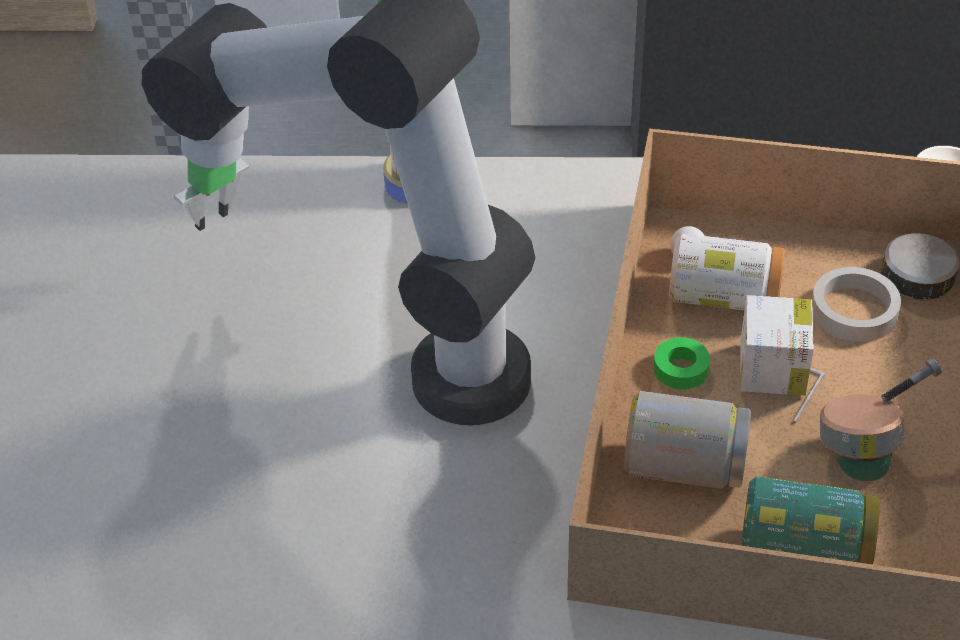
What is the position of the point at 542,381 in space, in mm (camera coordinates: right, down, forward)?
(70, 69, 1822)

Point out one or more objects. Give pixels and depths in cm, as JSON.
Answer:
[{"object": "bolt", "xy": [913, 380], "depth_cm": 170.5}, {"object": "jar", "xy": [686, 440], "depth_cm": 165.0}]

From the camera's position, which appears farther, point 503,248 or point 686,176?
point 686,176

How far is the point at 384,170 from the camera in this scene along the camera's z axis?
2.034 metres

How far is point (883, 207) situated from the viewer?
194.9cm

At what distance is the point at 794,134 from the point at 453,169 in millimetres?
1821

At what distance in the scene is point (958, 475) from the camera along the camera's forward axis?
171.0cm

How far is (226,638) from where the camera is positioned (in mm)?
1592

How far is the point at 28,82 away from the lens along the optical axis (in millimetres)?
3756

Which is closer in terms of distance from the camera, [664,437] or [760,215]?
[664,437]

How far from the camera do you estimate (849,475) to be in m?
1.712

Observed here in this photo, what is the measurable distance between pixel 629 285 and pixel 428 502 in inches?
14.12

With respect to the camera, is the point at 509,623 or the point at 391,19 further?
the point at 509,623

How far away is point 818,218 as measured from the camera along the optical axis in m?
1.981

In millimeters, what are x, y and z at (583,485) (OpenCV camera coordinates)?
(100, 159, 1571)

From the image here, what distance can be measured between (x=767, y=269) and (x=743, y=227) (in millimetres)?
165

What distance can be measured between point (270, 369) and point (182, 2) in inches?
58.55

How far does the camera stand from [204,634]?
159.6cm
